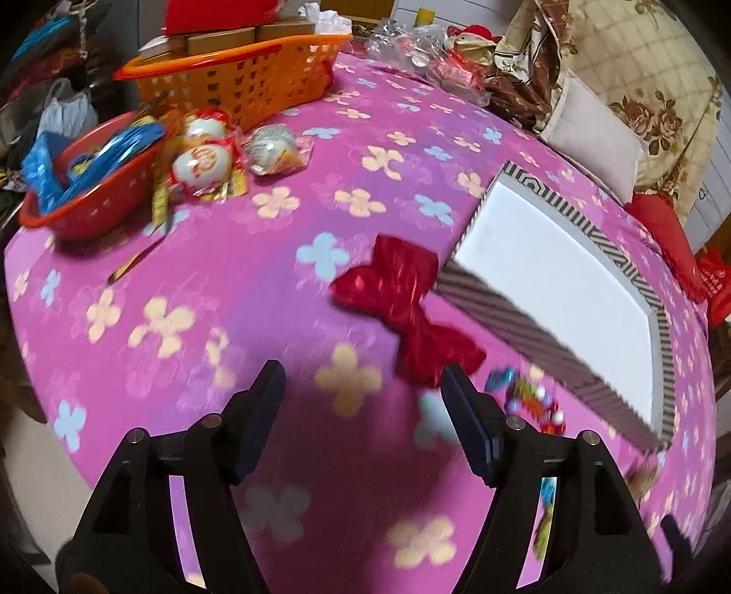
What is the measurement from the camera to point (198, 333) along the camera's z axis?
0.504ft

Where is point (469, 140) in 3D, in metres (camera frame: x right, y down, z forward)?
(0.174, -0.255, 0.378)

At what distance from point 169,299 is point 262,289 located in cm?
6.8

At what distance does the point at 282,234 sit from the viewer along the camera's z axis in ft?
0.671

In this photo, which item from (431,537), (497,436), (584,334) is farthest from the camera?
(584,334)

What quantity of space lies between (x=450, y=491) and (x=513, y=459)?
0.330 ft

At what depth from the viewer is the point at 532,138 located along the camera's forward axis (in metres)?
0.511

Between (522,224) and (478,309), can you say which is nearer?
(478,309)

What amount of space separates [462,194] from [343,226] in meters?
0.149

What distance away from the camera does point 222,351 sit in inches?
5.96

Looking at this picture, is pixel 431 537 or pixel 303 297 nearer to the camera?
pixel 431 537

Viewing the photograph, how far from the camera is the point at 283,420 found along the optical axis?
13.9cm

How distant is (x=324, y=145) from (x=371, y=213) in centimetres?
11.6

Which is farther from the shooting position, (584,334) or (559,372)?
(584,334)

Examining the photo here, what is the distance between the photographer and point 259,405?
0.082 metres

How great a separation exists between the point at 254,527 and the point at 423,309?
0.174 metres

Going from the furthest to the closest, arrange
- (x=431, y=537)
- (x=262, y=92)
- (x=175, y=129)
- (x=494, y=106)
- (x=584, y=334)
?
(x=494, y=106) > (x=262, y=92) > (x=584, y=334) > (x=175, y=129) > (x=431, y=537)

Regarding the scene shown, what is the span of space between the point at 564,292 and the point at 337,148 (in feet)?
0.927

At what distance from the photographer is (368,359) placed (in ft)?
0.547

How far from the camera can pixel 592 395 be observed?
159mm

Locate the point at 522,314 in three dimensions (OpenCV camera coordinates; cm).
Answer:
(10.3, 0.9, 16.0)

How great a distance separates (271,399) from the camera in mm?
94

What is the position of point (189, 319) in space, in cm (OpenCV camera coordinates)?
(-11.1, 1.3, 15.6)
